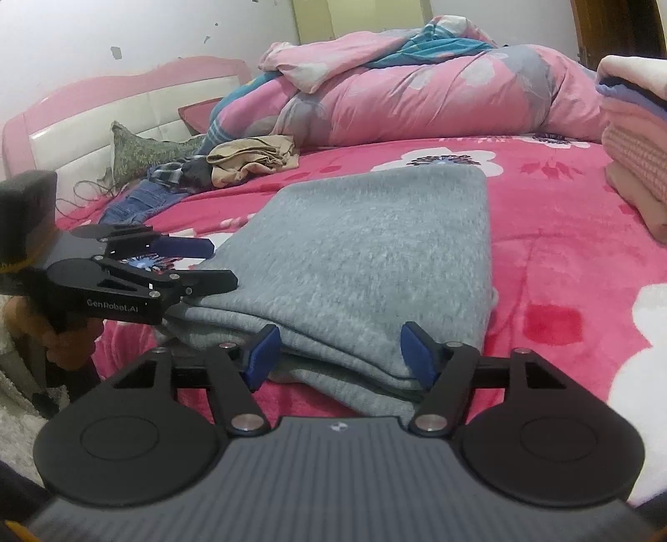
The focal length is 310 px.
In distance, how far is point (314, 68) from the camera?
28.87 inches

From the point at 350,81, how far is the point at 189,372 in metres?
0.850

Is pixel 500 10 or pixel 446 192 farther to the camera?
pixel 500 10

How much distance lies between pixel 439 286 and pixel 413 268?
0.93 inches

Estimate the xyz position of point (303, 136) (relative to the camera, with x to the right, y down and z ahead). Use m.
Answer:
(-0.101, -0.339, 0.836)

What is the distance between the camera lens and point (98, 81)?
0.949 metres

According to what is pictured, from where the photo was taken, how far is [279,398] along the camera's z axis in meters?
0.172

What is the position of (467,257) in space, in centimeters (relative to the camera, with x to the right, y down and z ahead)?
(8.4, 0.0, 19.4)

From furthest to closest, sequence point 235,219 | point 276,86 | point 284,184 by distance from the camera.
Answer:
point 276,86, point 284,184, point 235,219

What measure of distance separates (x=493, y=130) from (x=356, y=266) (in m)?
0.724

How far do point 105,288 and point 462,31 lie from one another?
1.121 metres

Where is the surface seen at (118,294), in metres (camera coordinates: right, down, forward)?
(-0.129, 0.022, 0.148)

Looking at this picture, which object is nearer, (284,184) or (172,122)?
(284,184)

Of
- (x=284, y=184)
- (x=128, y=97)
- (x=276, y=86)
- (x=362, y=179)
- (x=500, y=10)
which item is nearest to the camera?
(x=362, y=179)

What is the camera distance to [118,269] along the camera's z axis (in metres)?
0.174

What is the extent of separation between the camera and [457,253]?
199mm

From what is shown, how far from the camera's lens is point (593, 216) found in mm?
311

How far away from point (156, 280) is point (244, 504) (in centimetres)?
17.6

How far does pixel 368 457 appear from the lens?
48mm

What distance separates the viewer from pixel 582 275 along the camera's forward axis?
21.5cm

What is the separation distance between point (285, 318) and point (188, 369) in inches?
3.87

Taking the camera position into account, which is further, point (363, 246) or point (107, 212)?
point (107, 212)

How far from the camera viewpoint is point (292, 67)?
0.759 metres
